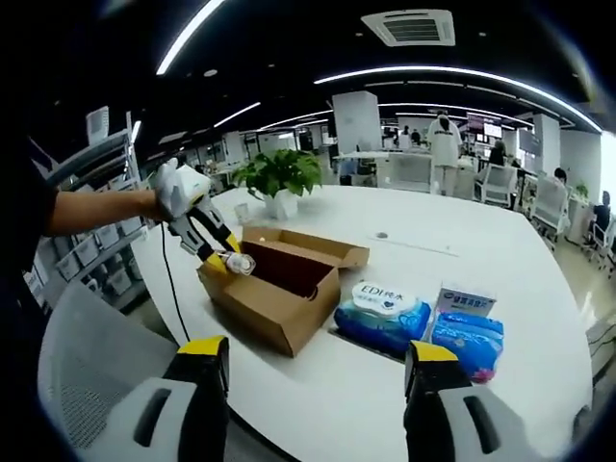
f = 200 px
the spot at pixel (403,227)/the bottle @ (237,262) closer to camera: The bottle @ (237,262)
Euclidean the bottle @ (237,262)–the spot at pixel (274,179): 20 inches
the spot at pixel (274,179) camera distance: 29 inches
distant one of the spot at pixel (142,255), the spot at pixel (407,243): The spot at pixel (142,255)
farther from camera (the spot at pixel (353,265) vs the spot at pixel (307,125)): The spot at pixel (307,125)
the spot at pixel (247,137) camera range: 209 inches
